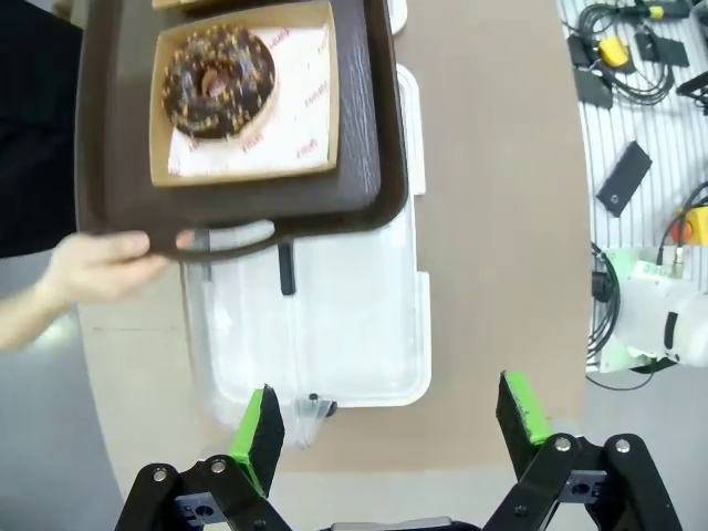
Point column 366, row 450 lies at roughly 21.8 inches from the camera.
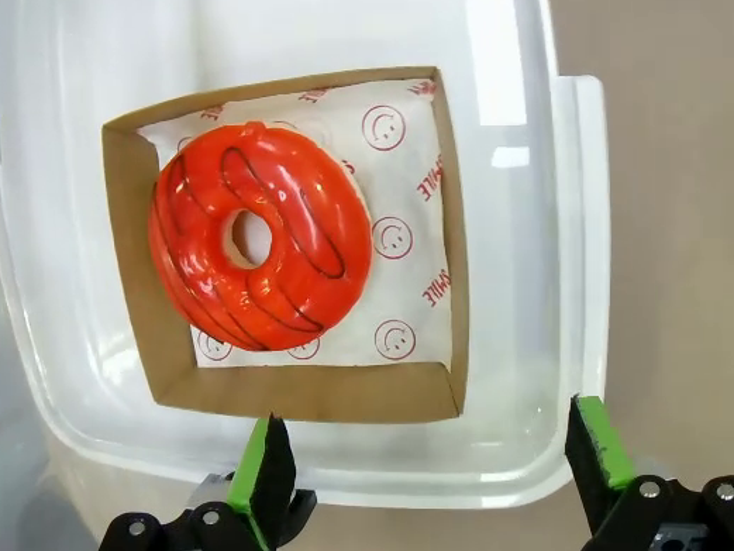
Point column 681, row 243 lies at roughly 7.4 inches from the camera.
